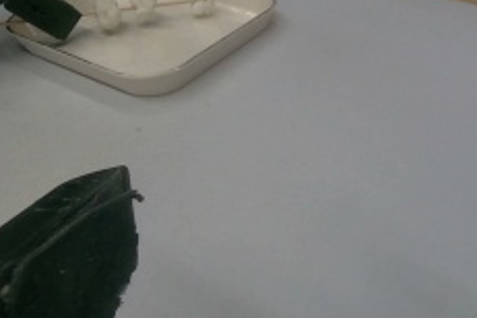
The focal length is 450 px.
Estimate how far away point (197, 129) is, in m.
0.25
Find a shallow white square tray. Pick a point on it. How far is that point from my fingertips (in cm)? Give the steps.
Where the fingertips would meet: at (342, 184), depth ≈ 11.2 cm
Shallow white square tray: at (147, 56), depth ≈ 30.7 cm
Ahead = object depth − fingertip depth = 30.7 − 11.2 = 19.5 cm
Right of the fingertips ≈ -11.8 cm
Down from the fingertips ≈ -7.6 cm
Total distance = √(ahead² + right² + down²) = √(19.5² + (-11.8)² + (-7.6)²) = 24.0 cm
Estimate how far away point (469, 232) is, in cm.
20.3
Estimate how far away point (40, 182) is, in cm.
21.9
